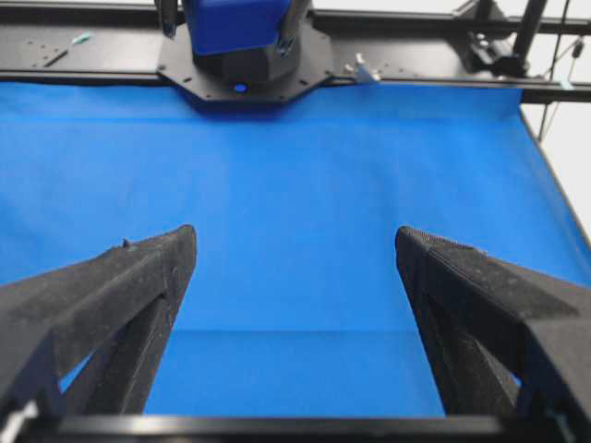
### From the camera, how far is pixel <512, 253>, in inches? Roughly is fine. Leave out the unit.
20

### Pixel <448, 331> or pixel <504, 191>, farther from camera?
pixel <504, 191>

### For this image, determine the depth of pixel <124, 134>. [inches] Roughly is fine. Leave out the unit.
24

